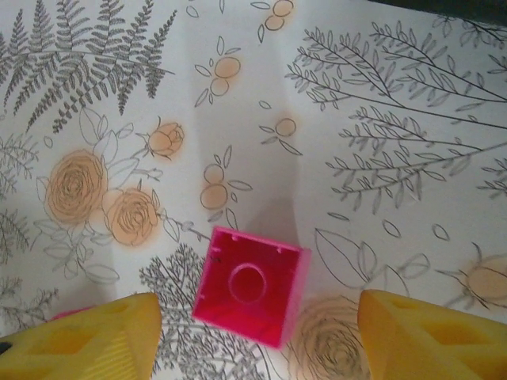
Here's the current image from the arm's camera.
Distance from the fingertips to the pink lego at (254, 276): 1cm.
